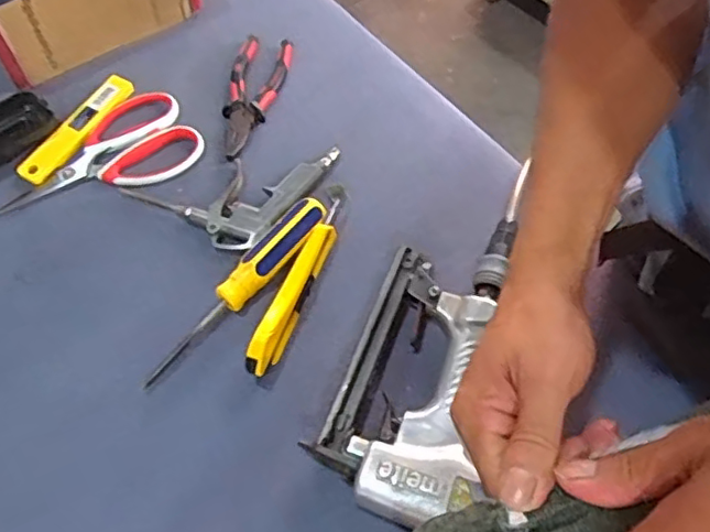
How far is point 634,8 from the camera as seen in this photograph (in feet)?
1.161

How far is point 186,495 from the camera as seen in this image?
18.37 inches

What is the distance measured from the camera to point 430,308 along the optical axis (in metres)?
0.508

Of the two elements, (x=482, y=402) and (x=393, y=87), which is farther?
(x=393, y=87)

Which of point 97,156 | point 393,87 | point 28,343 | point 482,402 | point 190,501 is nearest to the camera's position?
point 482,402

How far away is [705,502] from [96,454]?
15.64 inches

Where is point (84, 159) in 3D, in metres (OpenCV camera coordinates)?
(-0.245, -0.097, 0.579)

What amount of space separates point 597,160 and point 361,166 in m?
0.277

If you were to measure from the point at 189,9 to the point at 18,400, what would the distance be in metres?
0.421

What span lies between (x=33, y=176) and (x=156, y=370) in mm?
221

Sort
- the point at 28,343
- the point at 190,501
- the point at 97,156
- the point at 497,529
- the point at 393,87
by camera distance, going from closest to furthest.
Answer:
the point at 497,529
the point at 190,501
the point at 28,343
the point at 97,156
the point at 393,87

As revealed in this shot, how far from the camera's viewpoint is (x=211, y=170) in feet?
1.915

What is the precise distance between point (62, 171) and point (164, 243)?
119 mm

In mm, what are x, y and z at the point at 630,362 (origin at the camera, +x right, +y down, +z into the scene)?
(215, 75, 517)

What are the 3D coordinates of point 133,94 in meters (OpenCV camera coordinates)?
(-0.215, -0.167, 0.617)

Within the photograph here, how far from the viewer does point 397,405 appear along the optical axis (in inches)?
19.11

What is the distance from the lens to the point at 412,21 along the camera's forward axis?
1730 millimetres

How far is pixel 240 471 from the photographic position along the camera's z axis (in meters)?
0.471

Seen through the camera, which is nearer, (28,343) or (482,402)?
(482,402)

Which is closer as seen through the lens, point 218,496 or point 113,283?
point 218,496

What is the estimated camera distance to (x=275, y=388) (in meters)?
0.491

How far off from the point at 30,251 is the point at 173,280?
0.125 metres

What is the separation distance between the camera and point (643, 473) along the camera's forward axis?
274 mm
